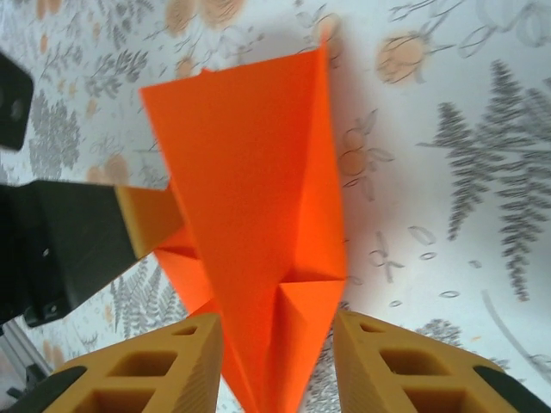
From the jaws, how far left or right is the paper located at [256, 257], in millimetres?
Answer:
Left by 9 mm.
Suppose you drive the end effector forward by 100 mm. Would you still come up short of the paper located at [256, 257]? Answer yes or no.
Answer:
No.
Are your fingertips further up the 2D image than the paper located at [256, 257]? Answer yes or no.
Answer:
No.
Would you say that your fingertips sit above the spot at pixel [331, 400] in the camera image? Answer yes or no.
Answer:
Yes.
